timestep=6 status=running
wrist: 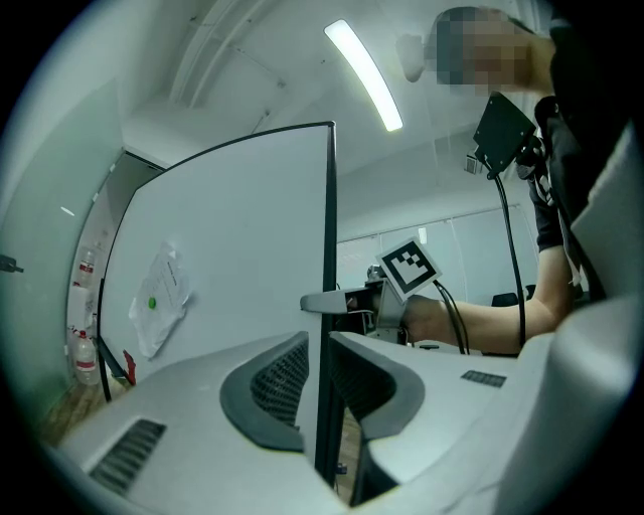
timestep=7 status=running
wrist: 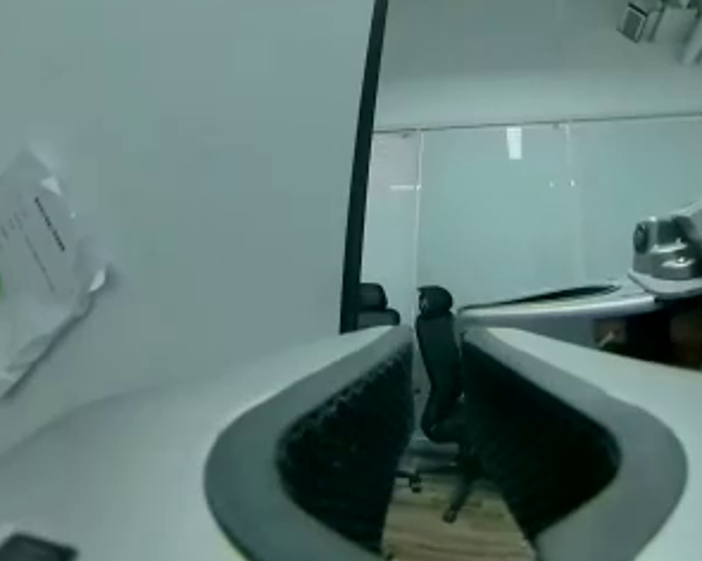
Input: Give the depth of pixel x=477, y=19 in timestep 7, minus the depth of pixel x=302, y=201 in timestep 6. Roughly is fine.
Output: 1.9 m
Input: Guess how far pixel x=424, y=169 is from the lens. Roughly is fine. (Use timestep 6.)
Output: 2.0 m
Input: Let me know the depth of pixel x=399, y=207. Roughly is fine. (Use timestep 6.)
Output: 2.2 m
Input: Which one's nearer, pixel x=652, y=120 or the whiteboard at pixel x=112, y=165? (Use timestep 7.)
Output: the whiteboard at pixel x=112, y=165
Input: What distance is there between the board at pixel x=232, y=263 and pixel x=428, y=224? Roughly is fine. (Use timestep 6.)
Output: 2.5 m
